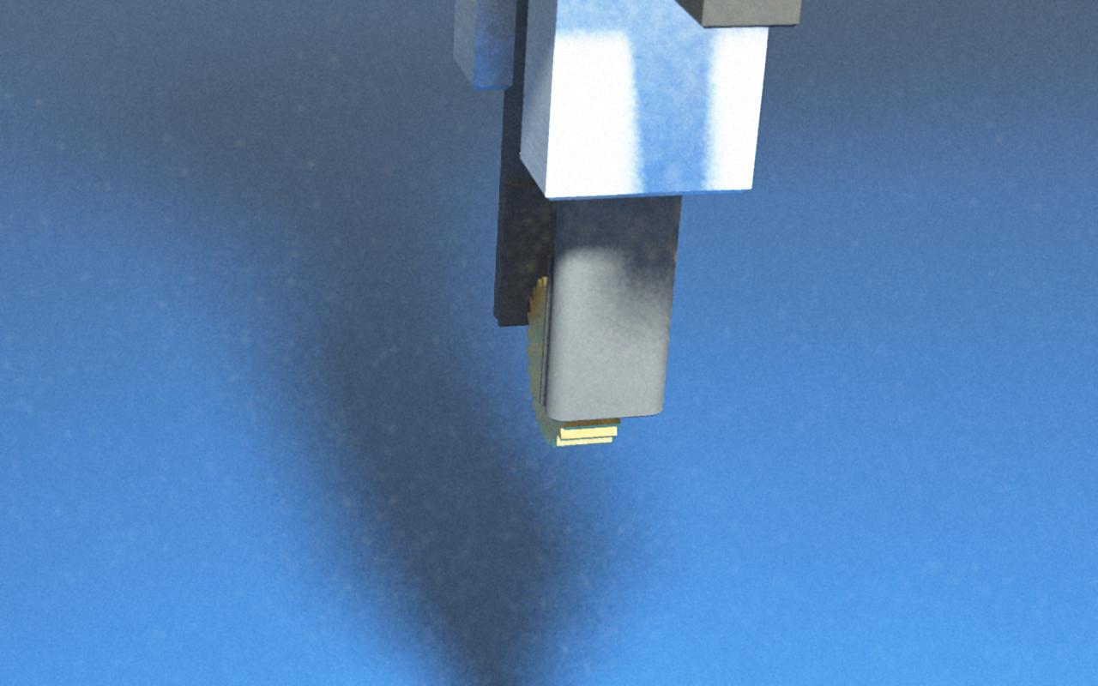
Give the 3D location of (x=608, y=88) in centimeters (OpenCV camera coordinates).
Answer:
(0.9, -3.6, 29.2)

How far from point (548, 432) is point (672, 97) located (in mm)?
76

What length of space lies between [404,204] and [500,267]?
588 mm

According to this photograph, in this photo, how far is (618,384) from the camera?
1.074 ft

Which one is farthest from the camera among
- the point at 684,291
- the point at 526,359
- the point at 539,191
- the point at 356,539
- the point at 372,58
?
the point at 372,58

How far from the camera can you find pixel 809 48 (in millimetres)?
1313

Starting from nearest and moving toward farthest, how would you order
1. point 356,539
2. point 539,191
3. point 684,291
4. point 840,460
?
point 539,191 < point 356,539 < point 840,460 < point 684,291

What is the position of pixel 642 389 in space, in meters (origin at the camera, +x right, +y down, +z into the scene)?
(0.015, 0.008, 0.329)

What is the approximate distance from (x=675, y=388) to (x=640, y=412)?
0.353 m

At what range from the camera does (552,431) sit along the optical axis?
346mm

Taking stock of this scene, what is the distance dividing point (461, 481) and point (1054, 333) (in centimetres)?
24.5

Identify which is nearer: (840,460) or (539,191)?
(539,191)

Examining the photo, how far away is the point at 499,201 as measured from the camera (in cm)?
35.3

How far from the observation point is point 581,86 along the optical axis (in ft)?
0.955

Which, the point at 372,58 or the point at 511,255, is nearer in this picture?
the point at 511,255

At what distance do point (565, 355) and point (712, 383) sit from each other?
1.206 feet

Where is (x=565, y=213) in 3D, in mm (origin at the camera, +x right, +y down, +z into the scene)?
(3, -20, 313)

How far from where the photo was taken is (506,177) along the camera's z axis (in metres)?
0.349

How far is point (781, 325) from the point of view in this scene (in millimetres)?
747

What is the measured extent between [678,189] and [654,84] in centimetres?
1.7

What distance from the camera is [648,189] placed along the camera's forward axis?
11.85 inches

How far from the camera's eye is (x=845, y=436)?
0.635 metres
